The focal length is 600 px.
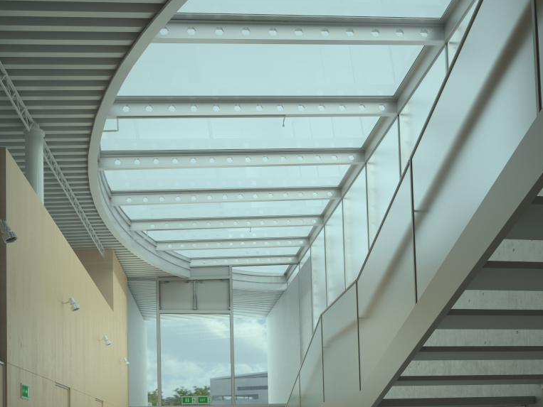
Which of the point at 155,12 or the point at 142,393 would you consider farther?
the point at 142,393

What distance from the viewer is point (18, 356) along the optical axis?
5.99 metres

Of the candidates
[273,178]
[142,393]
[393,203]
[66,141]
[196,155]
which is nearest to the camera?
[393,203]

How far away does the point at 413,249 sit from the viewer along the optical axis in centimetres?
405

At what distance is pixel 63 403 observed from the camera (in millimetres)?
7938

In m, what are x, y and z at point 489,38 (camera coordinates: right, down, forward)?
(1.06, -0.76, 3.28)

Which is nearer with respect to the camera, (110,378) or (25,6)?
(25,6)

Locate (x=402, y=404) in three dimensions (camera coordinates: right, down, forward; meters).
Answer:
(1.10, 1.63, 4.84)

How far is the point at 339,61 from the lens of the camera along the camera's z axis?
28.5ft

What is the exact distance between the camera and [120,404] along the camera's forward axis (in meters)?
13.7

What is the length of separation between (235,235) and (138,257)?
7.84ft

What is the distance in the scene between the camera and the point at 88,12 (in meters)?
6.59

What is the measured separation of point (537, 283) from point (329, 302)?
33.0ft

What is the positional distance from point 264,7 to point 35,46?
243 cm

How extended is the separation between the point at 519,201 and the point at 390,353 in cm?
187

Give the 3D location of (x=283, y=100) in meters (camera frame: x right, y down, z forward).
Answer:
(0.18, -1.36, 9.44)

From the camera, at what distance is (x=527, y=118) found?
9.22 ft

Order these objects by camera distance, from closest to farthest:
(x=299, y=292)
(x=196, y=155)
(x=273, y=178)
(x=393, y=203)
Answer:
1. (x=393, y=203)
2. (x=196, y=155)
3. (x=273, y=178)
4. (x=299, y=292)

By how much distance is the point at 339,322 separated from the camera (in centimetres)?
592

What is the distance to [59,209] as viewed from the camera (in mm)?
11440

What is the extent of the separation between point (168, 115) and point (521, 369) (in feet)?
19.4

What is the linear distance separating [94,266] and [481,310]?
37.6 feet

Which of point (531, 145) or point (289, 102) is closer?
point (531, 145)
